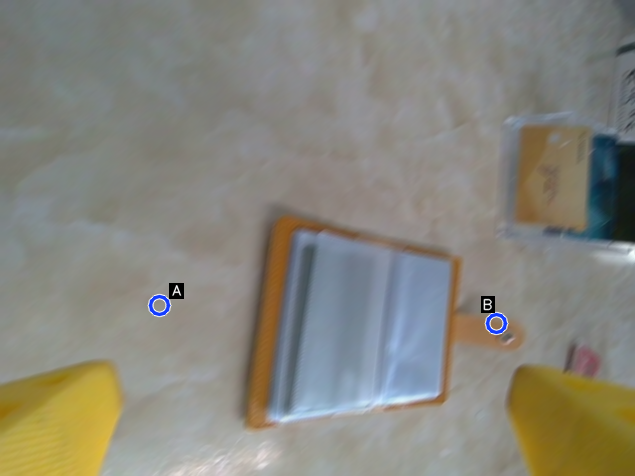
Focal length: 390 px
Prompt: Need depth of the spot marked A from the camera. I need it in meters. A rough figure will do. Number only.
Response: 0.17

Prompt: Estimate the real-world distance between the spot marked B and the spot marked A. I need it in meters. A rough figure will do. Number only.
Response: 0.24

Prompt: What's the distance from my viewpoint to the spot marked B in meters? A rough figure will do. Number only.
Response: 0.28

